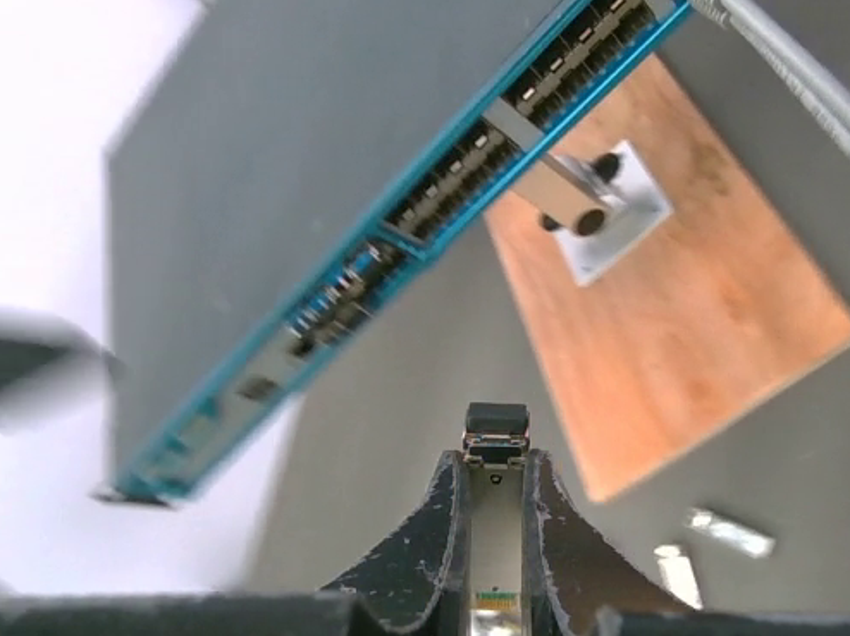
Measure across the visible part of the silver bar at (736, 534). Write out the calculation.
True size ≈ 5.9 cm
Endpoints: (689, 514), (772, 551)
Size in pixels = sqrt((772 - 689)^2 + (551 - 514)^2) = 91 px
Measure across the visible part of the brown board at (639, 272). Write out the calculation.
True size ≈ 22.2 cm
Endpoints: (532, 343), (761, 193)
Size in pixels = sqrt((761 - 532)^2 + (343 - 193)^2) = 274 px
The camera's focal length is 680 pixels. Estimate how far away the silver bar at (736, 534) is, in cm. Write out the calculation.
Depth = focal length * true size / size in pixels = 680 * 5.9 / 91 = 44.1 cm
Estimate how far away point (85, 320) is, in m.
0.75
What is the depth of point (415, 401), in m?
0.70
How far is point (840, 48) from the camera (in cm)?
48.0
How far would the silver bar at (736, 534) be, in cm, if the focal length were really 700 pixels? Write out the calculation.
Depth = focal length * true size / size in pixels = 700 * 5.9 / 91 = 45.4 cm
